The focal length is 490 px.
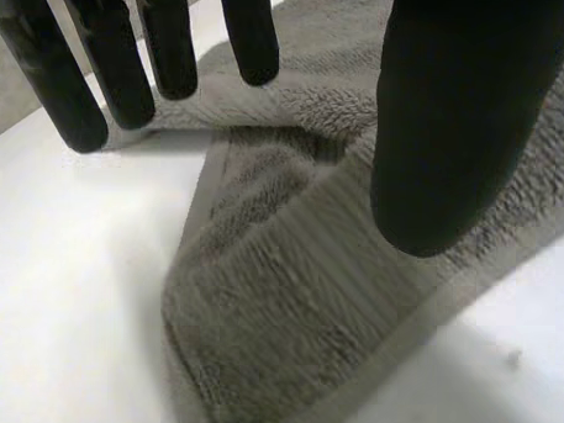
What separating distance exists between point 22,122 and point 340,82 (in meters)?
0.495

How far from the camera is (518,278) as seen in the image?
0.145 m

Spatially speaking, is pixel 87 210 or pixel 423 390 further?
pixel 87 210

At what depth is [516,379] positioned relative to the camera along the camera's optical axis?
126 mm

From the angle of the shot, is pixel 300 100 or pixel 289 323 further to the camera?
pixel 300 100

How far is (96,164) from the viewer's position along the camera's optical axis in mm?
351

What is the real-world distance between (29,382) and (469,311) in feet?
0.593

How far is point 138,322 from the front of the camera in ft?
0.665

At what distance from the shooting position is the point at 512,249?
0.489ft

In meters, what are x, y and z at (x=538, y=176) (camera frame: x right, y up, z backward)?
(0.076, 0.011, -0.151)

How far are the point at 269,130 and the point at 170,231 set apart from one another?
0.242 ft

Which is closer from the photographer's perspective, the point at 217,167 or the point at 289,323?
the point at 289,323

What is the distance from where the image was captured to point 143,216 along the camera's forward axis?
0.868 ft

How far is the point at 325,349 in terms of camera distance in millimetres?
149

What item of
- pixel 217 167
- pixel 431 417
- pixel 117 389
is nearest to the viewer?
pixel 431 417

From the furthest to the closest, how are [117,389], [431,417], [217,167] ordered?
1. [217,167]
2. [117,389]
3. [431,417]

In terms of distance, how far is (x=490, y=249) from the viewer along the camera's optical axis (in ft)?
0.493

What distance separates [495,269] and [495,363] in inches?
1.15

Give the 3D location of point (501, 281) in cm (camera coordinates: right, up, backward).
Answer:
(6.3, -2.0, -14.6)

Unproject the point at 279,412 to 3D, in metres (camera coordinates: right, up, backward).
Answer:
(-0.001, -0.059, -0.144)

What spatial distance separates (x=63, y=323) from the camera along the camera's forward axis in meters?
0.225

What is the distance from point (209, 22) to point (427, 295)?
46.3 centimetres

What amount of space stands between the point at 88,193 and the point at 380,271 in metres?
0.236
